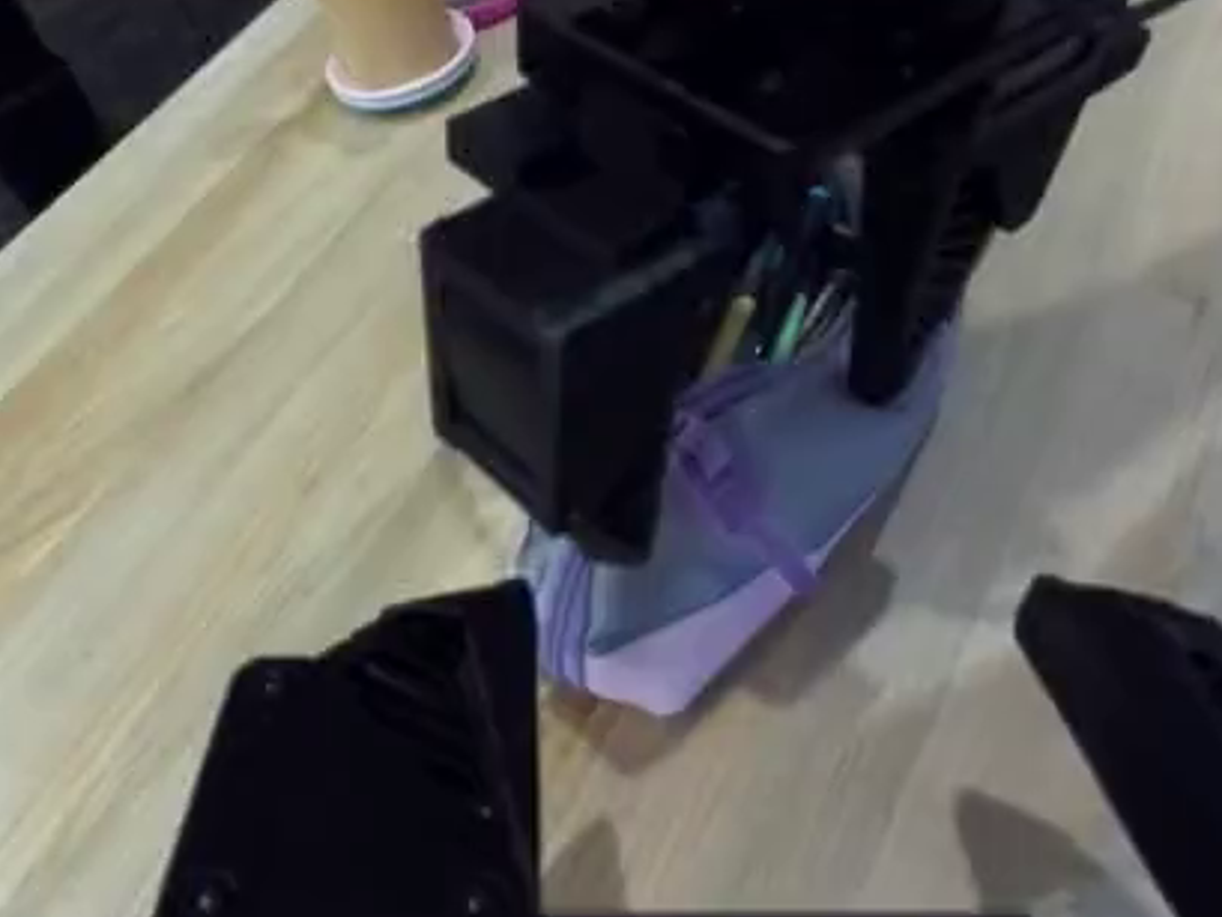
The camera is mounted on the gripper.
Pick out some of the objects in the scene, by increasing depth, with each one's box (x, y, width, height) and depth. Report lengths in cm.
1. purple pencil pouch: [517, 323, 439, 394], 29.9 cm
2. white coaster: [326, 9, 152, 105], 53.9 cm

